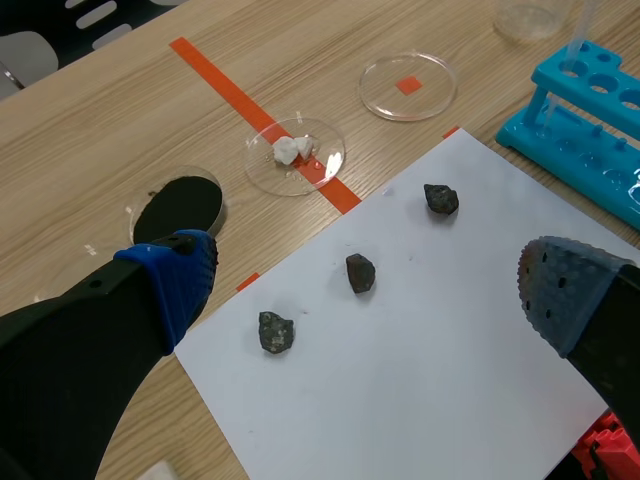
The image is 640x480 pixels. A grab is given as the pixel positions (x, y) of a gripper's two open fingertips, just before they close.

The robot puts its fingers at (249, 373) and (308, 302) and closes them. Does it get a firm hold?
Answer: Yes

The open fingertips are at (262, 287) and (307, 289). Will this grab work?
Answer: No

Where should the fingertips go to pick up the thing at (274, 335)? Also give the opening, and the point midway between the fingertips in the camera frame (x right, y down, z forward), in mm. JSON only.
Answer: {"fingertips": [[249, 359], [306, 313]], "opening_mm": 49, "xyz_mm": [-31, 60, 269]}

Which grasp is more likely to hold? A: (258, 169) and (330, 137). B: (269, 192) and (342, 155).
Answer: A

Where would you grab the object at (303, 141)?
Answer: [[292, 175], [293, 135]]

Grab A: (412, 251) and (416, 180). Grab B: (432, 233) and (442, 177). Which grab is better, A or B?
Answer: B

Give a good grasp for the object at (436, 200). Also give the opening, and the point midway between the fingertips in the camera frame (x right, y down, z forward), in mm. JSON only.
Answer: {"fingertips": [[400, 199], [479, 209]], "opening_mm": 61, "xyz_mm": [90, -33, 305]}

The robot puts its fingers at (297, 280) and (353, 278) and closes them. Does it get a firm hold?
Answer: No

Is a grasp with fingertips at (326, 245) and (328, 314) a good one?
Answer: No

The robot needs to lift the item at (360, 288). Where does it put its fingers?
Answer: [[333, 278], [390, 275]]

